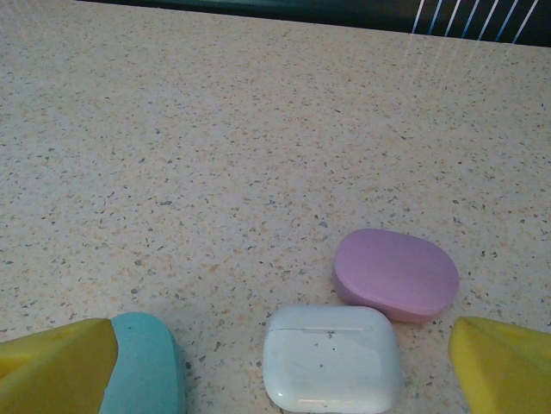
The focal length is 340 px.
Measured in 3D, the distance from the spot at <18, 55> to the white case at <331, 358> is 40.3 cm.
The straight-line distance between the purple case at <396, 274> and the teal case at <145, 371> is 11.8 cm.
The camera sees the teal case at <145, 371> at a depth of 13.5 cm.
